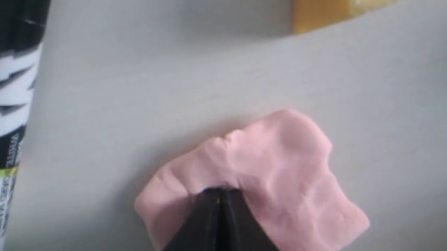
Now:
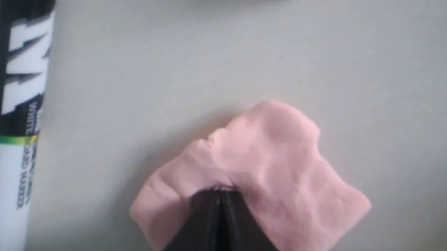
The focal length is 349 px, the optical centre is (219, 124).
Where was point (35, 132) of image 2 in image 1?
[16, 164]
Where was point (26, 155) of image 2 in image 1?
[5, 187]
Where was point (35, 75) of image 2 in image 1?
[19, 106]
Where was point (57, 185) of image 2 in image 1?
[35, 215]
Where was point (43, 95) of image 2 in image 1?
[25, 126]
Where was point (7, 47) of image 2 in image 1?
out of view
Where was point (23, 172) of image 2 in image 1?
[1, 205]
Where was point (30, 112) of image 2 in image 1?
[11, 144]
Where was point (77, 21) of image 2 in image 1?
[66, 51]
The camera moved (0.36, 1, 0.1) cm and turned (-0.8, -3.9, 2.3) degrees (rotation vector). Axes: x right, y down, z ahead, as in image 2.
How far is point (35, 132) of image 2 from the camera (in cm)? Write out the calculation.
Match in image 1: (16, 164)
Lens distortion: small
Without the rotation = (16, 164) rotated by (0.8, 3.9, -2.3) degrees = (48, 165)
Parallax in y = 165 - 132 = 33 px
Pixels from centre = 165 - 124 = 41 px
Depth = (focal length · move down - pixels from centre · move ahead) / parallax = (349 · 1 - 41 · 0.1) / 33 = (349 - 4.1) / 33 = 344.9 / 33 = 10.5 cm
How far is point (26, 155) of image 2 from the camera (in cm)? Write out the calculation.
Match in image 1: (5, 187)
Lens distortion: small
Without the rotation = (5, 187) rotated by (0.8, 3.9, -2.3) degrees = (39, 187)
Parallax in y = 187 - 155 = 32 px
Pixels from centre = 187 - 124 = 63 px
Depth = (focal length · move down - pixels from centre · move ahead) / parallax = (349 · 1 - 63 · 0.1) / 32 = (349 - 6.3) / 32 = 342.7 / 32 = 10.7 cm
